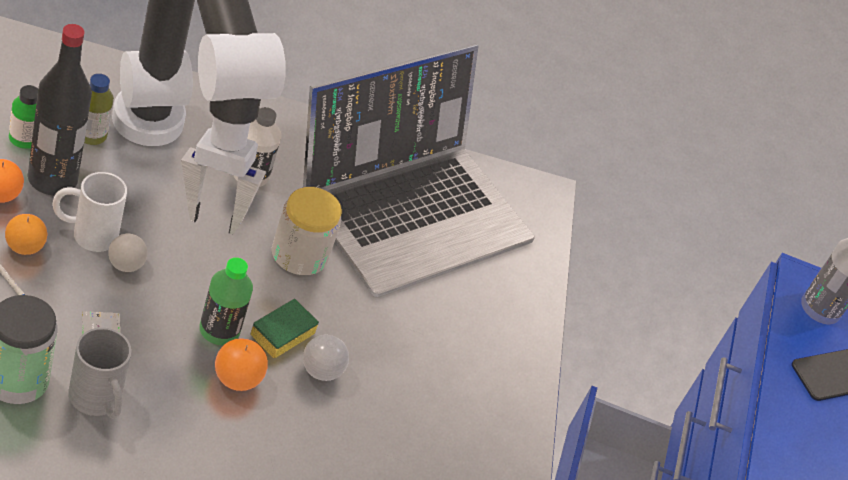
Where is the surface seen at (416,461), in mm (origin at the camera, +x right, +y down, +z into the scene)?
(-11, 316, 2310)

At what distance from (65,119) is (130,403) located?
0.427 metres

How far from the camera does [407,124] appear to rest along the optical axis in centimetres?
263.7

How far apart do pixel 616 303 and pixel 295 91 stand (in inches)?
34.86

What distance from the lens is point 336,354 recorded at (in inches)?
91.34

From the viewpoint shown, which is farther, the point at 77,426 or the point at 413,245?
the point at 413,245

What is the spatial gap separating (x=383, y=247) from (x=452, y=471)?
1.349 ft

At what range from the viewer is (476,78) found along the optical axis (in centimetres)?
394.4

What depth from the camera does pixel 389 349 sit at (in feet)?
7.984

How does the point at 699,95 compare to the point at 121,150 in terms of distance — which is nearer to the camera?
the point at 121,150

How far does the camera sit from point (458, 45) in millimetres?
4010

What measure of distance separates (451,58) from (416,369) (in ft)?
1.736

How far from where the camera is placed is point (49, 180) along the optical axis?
7.992 ft

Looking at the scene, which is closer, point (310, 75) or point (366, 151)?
point (366, 151)

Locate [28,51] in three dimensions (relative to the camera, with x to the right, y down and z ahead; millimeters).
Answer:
(-647, -308, 2651)

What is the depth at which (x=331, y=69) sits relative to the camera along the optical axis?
3.827 m

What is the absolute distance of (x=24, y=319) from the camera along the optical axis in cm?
212.4
